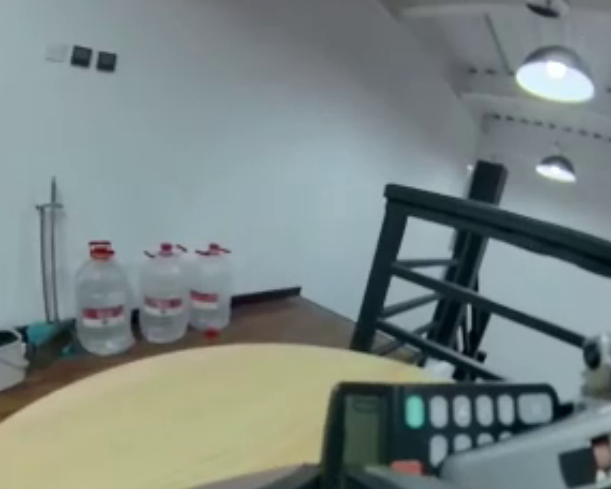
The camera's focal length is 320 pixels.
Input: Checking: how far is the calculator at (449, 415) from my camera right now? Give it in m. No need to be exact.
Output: About 0.16 m.
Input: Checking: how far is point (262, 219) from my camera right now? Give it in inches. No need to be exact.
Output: 89 in from the camera.
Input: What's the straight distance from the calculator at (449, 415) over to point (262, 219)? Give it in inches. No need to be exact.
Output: They're about 85 in apart.
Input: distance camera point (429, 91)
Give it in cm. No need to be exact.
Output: Maybe 352 cm.
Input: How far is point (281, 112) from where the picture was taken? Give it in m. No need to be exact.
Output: Point (281, 112) sits about 2.14 m away.
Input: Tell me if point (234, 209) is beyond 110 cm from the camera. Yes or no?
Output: Yes.
